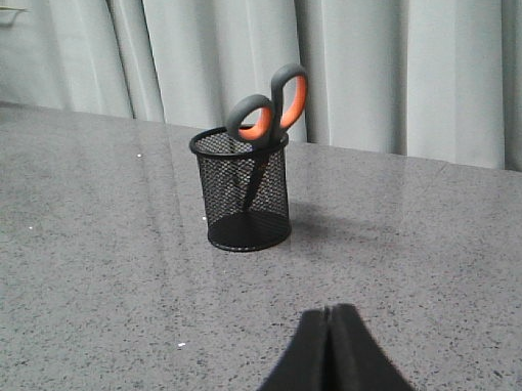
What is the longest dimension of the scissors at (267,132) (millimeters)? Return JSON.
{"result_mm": 74}

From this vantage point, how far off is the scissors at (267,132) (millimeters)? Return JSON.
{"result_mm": 404}

